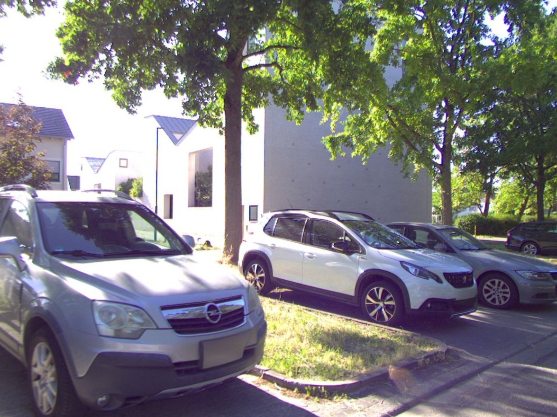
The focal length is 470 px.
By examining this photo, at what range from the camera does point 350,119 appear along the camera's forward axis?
21.6 meters

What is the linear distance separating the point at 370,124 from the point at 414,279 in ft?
52.6

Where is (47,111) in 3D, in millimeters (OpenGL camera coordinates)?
(-18271, 7354, -35522)

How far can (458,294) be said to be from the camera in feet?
21.7

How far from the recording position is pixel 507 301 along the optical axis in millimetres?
8462

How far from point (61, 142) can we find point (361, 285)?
31450mm

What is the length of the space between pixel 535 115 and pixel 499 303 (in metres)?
21.1

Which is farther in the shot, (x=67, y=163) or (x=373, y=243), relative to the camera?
(x=67, y=163)

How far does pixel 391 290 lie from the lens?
6.86 metres

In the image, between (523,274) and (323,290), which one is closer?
(323,290)

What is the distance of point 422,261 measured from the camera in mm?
6581

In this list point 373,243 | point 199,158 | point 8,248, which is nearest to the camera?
point 8,248

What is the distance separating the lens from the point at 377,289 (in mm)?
6819

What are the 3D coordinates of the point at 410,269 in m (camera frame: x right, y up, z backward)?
(1.76, -0.79, -6.56)

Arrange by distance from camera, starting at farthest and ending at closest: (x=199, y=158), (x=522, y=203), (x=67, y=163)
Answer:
1. (x=522, y=203)
2. (x=199, y=158)
3. (x=67, y=163)

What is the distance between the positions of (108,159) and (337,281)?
54727mm

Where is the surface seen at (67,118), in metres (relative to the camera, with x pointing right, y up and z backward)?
(-16.69, 6.86, -35.63)

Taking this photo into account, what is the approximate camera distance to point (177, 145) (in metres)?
39.7

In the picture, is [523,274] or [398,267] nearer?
[398,267]

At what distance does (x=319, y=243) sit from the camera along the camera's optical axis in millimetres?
7640

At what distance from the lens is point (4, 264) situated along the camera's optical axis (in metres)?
3.89

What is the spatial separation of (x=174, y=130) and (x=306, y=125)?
16.5 metres

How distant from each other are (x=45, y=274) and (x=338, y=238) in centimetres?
473
